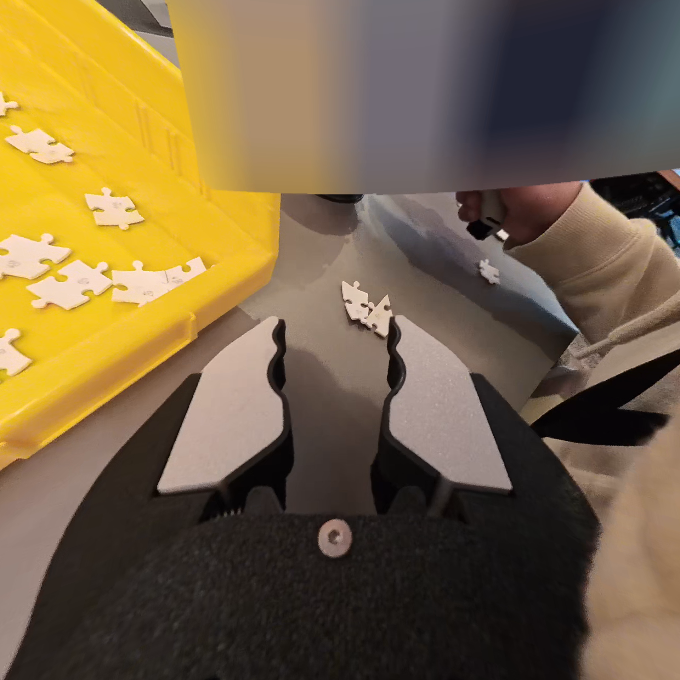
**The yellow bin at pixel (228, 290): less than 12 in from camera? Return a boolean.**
true

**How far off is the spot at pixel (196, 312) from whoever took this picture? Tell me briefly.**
Roughly 5.6 in from the viewpoint.

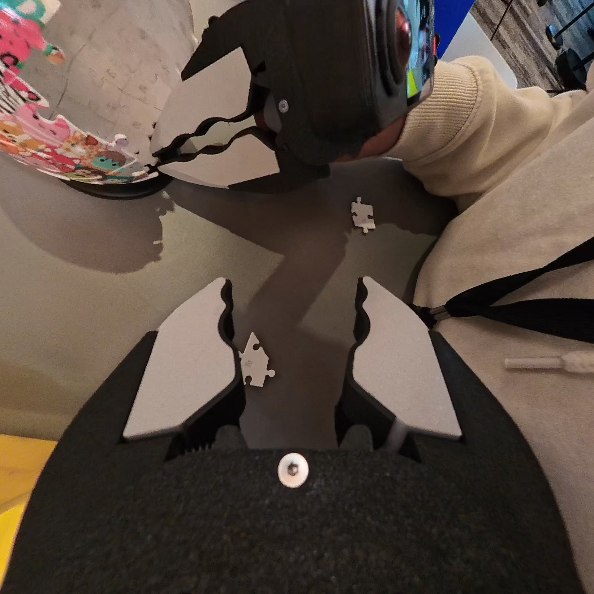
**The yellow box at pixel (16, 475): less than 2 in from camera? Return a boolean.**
false

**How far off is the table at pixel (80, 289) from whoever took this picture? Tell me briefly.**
Roughly 6.5 in from the viewpoint.

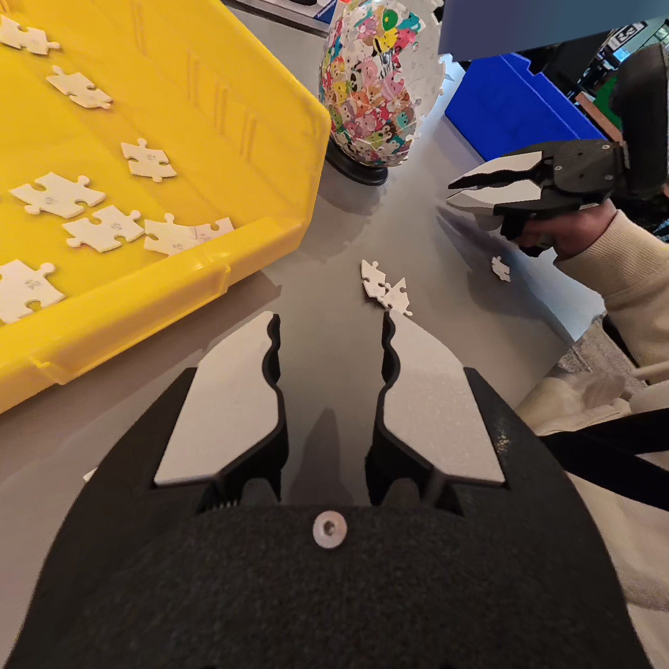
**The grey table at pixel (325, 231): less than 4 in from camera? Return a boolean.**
false

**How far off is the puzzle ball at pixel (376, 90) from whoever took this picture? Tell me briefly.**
Roughly 8.8 in from the viewpoint.

